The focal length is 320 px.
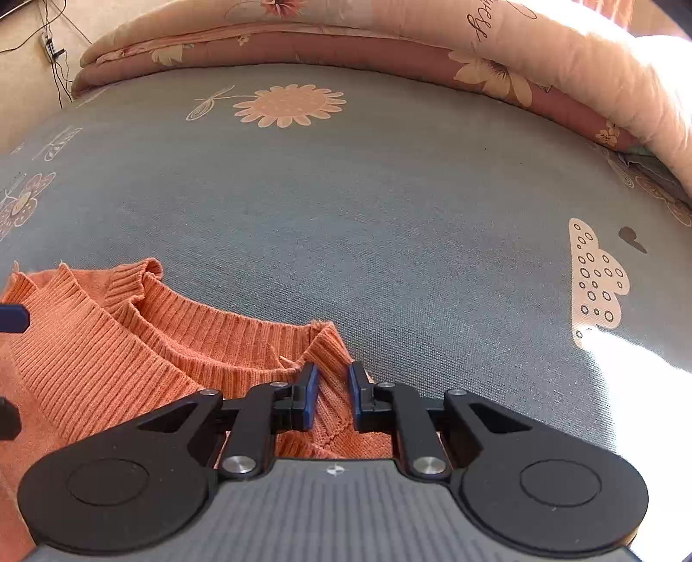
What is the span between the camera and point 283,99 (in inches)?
14.69

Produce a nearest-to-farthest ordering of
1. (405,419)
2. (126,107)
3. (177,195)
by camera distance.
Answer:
(405,419), (177,195), (126,107)

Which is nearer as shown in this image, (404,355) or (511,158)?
(404,355)

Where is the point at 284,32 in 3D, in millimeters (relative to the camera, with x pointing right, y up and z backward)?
(-95, 486, -436)

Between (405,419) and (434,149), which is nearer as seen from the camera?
(405,419)

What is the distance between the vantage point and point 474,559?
33 millimetres

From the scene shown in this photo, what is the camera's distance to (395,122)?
32.7 cm

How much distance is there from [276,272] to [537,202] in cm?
23.7

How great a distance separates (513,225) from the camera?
0.749ft

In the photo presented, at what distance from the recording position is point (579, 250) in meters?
0.211

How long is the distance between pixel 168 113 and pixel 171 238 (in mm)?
318

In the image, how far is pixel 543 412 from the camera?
14.7 cm

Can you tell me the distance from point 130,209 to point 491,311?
326mm

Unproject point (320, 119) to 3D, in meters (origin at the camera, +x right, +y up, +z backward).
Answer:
(-0.018, 0.207, -0.334)

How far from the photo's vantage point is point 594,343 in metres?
0.167

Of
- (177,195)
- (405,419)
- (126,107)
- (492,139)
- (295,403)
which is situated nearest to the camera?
(405,419)

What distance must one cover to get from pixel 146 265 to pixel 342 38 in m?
0.483

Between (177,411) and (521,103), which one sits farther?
(521,103)

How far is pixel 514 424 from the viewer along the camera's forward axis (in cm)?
7.2

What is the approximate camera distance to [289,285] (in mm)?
203

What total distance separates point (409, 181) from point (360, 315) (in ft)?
0.460

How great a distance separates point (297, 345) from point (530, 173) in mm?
288

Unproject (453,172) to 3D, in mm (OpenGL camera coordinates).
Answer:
(109, 115, -268)
